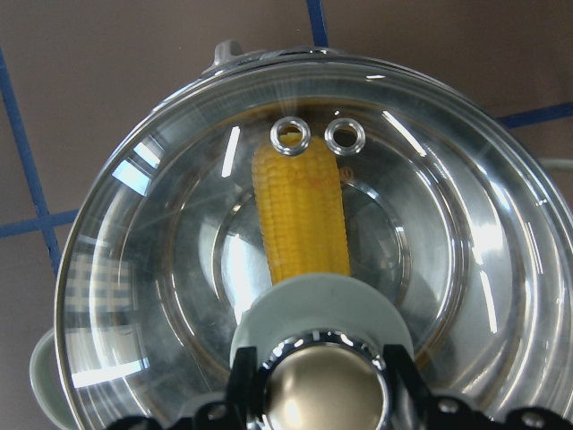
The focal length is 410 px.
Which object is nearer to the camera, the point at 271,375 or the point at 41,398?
the point at 271,375

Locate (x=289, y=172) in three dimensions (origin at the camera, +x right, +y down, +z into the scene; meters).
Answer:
(-0.001, -0.021, 0.218)

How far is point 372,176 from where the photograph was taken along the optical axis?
0.875ft

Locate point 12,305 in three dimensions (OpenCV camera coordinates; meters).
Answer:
(-0.232, 0.078, 0.341)

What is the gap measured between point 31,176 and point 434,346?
32.5cm

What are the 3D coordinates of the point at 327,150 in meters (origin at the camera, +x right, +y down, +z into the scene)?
(0.019, -0.033, 0.221)

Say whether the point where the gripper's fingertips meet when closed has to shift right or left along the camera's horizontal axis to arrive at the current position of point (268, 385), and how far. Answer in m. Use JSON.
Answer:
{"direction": "left", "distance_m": 0.018}

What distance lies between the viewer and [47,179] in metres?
0.322

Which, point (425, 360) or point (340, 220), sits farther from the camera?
point (425, 360)

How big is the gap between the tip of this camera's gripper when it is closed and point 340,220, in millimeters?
94

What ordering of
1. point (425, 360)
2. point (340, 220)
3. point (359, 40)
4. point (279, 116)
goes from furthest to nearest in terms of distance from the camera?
1. point (359, 40)
2. point (425, 360)
3. point (340, 220)
4. point (279, 116)

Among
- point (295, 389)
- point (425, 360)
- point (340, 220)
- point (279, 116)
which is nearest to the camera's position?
point (295, 389)

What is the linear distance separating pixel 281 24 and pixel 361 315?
22.8cm

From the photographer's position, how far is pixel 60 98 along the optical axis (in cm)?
31.1

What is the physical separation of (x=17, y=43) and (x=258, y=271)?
24.7 centimetres

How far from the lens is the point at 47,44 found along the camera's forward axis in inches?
12.01

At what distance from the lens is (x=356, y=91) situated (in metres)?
0.191

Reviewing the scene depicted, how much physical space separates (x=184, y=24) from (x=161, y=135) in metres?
0.151

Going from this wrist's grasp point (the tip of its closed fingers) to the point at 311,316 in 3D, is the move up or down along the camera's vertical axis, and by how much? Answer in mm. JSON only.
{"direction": "up", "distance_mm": 22}

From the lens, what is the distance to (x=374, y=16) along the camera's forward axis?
0.966 ft

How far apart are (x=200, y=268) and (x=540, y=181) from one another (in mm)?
202

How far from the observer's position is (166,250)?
0.816 ft

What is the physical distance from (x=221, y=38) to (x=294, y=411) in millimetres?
260

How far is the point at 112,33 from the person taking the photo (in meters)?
0.302

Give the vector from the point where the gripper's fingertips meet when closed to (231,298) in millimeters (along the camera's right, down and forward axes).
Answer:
(-53, 1, 131)

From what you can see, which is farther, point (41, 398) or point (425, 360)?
point (425, 360)

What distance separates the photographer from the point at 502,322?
229mm
